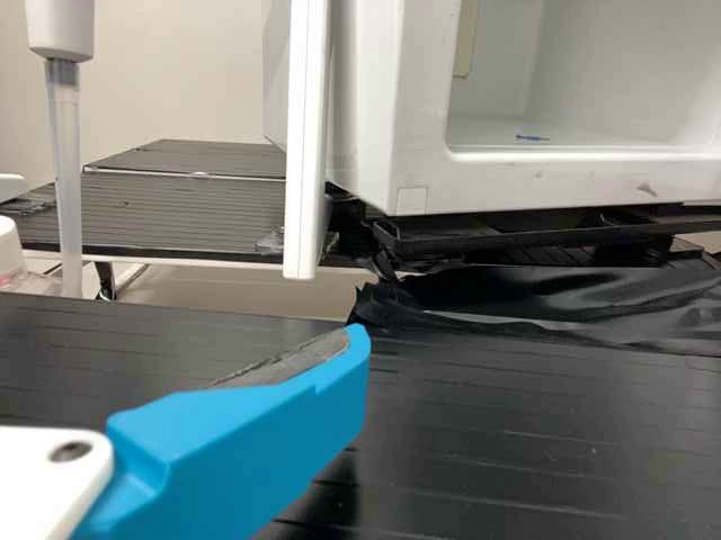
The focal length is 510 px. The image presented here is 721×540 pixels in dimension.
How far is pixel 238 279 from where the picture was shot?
35.8 cm

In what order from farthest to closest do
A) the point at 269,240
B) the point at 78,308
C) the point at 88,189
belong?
1. the point at 88,189
2. the point at 269,240
3. the point at 78,308

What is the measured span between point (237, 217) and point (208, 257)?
0.09 metres

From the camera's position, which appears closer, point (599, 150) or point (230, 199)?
point (599, 150)

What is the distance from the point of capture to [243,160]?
0.68 metres

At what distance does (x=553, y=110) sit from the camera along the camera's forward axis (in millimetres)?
538

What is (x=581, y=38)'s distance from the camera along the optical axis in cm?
50.2

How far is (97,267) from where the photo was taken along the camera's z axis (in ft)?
1.19

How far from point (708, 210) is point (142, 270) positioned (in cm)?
43.1

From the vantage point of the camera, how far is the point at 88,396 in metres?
0.20

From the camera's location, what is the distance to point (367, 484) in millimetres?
171

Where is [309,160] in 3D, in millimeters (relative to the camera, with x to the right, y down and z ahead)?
(-27, -59, 274)

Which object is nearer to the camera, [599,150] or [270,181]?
[599,150]

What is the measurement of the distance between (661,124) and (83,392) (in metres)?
0.46

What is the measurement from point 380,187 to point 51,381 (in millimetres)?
179

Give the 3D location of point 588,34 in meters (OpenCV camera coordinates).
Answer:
(0.221, -0.228, 0.495)

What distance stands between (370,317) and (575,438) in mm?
122

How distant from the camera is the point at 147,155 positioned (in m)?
0.70

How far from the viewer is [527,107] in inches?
22.66

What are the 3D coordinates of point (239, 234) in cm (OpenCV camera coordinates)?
(-9.4, -2.7, 39.5)

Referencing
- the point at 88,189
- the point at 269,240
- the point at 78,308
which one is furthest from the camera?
the point at 88,189

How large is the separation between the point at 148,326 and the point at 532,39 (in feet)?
1.66

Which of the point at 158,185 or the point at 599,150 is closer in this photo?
the point at 599,150
